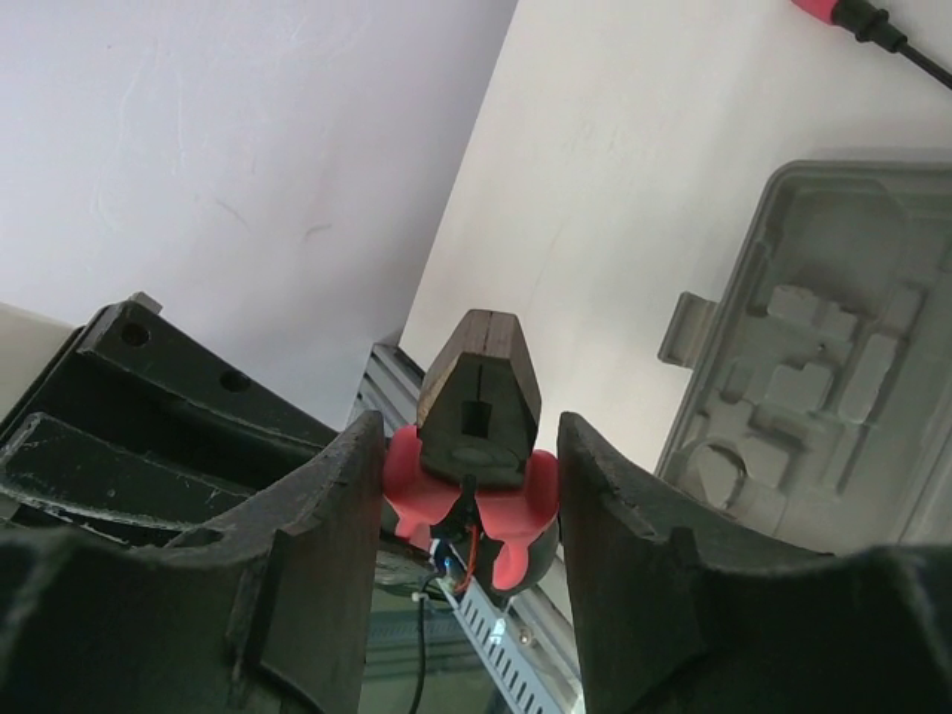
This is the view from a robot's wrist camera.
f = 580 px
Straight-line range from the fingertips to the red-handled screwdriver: 0.31 metres.
